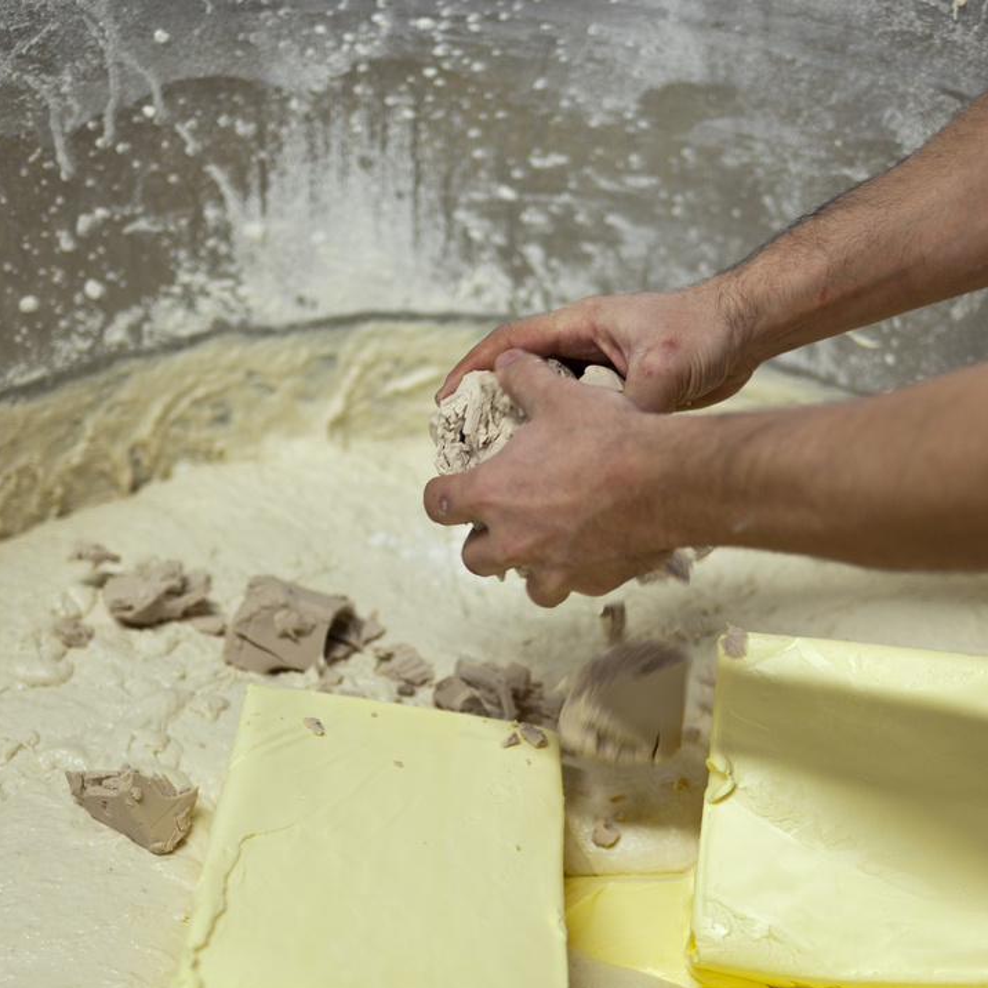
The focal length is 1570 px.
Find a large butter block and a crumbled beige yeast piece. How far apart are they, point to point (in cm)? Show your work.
Large butter block: pixel (976, 835), depth ~ 98.1 cm
Crumbled beige yeast piece: pixel (294, 628), depth ~ 118.9 cm
Offset across the image ~ 47.1 cm
Depth offset = 118.9 - 98.1 = 20.8 cm
Straight-line distance = sqrt(offset across the image**2 + depth offset**2) = sqrt(47.1**2 + 20.8**2) = 51.5 cm
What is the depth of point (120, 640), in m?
1.20
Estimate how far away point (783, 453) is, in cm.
78.9
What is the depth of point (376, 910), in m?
0.90
